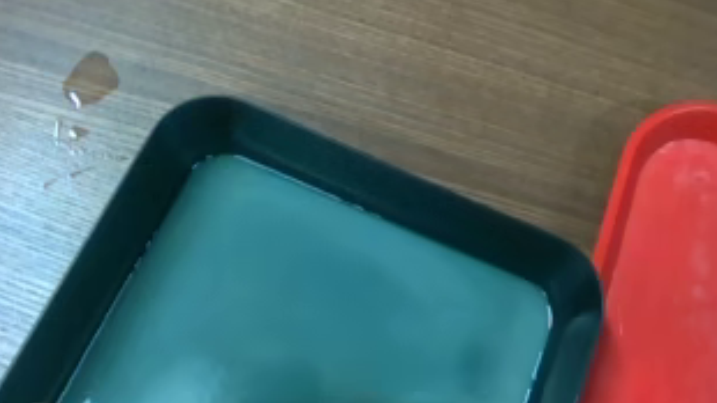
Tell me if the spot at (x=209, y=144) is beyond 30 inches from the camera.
No.
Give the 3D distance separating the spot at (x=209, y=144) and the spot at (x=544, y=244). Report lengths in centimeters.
Roughly 14.6 centimeters.
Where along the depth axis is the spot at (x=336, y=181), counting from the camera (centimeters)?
Roughly 32.4 centimeters.
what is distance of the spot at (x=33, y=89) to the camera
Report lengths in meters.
Roughly 0.342 meters.
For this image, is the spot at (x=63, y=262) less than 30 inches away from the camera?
Yes.
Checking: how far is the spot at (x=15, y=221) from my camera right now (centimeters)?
Roughly 32.2 centimeters.
